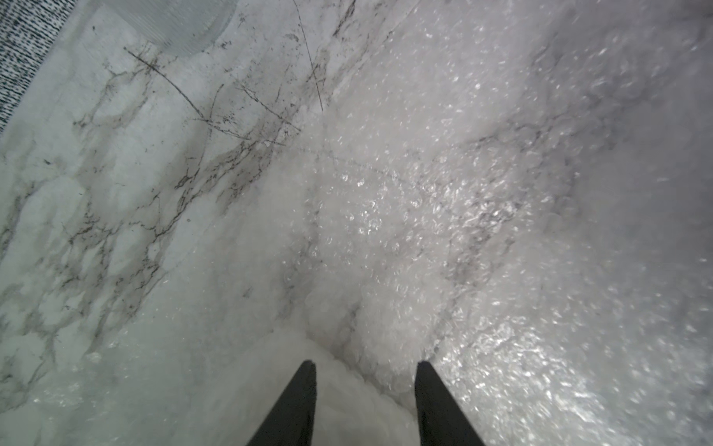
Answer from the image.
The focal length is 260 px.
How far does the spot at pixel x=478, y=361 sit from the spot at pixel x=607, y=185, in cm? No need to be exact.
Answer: 10 cm.
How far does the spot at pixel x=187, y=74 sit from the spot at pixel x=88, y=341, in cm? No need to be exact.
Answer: 20 cm.
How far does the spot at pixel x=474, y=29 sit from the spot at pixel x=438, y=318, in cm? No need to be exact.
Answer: 15 cm.
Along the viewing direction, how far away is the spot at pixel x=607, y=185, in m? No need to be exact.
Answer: 0.12 m.
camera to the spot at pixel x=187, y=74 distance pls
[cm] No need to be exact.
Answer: 19 cm.
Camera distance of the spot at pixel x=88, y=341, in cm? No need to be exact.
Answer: 19 cm.
